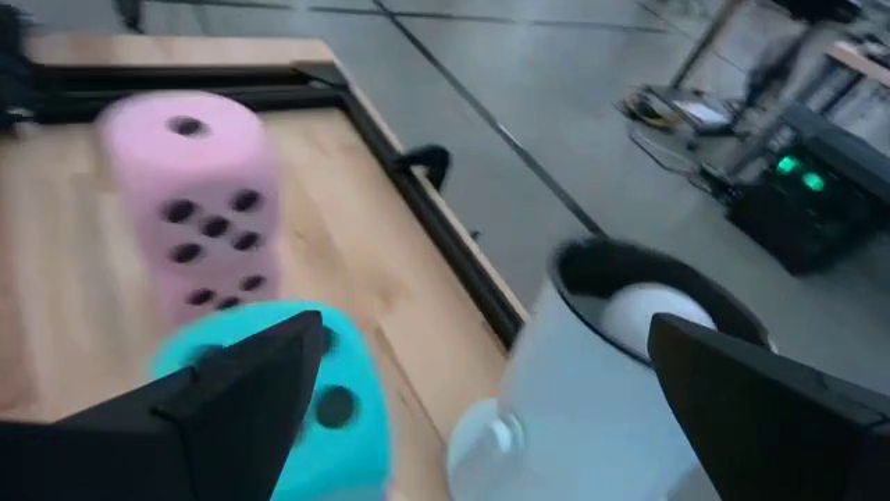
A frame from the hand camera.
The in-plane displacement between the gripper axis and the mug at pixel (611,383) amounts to 56 mm to the right and 58 mm down.
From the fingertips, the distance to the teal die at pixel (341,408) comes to 85 mm.
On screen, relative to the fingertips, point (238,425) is lower.
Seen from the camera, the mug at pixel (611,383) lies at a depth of 183 mm.
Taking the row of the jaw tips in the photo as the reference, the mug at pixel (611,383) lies below it.
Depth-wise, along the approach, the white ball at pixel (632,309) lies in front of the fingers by 101 mm.
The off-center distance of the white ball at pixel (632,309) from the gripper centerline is 80 mm to the right.
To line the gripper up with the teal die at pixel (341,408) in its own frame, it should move 49 mm to the left and 56 mm down.
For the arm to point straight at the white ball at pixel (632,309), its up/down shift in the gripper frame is 47 mm down.
